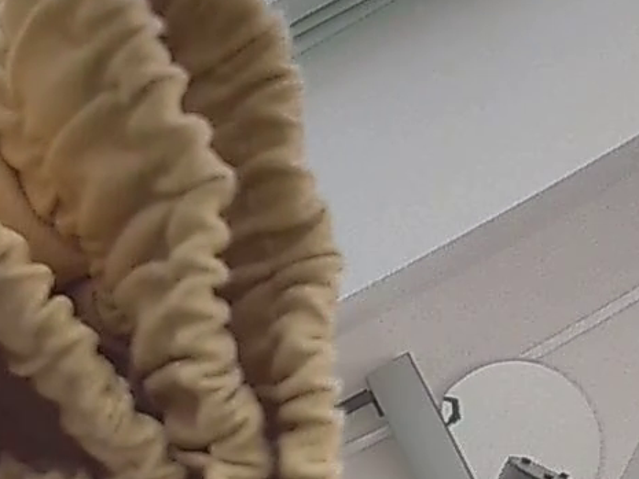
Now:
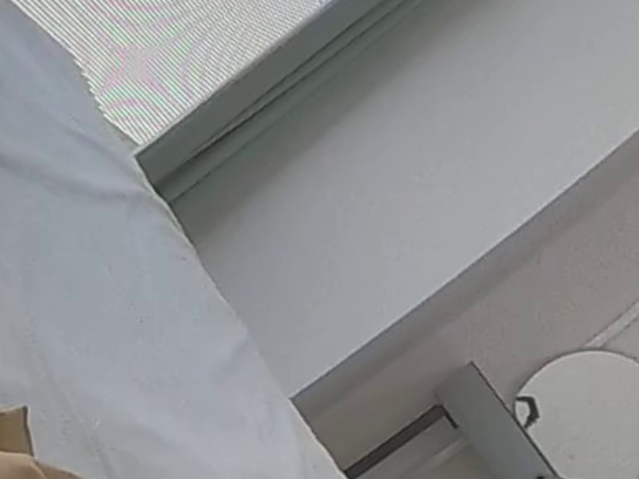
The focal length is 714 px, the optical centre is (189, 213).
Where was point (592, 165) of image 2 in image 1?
[561, 177]
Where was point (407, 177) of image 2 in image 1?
[375, 158]
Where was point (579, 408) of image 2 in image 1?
[503, 416]
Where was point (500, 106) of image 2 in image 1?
[480, 103]
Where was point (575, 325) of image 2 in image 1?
[514, 334]
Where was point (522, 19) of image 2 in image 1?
[516, 21]
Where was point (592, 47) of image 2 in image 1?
[581, 61]
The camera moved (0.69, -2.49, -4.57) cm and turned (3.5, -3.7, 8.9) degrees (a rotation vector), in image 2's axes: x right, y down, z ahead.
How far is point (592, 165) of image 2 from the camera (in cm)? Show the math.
Same point in image 1: (561, 177)
Lens distortion: too large to triangulate
Estimated depth ≈ 195.7 cm
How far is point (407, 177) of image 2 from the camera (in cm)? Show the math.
Same point in image 1: (375, 158)
Lens distortion: small
Without the rotation = (375, 158) rotated by (-3.5, 3.7, -8.9) degrees = (416, 169)
Parallax in x = 416 - 407 = 9 px, too small to triangulate
Estimated depth ≈ 211.6 cm
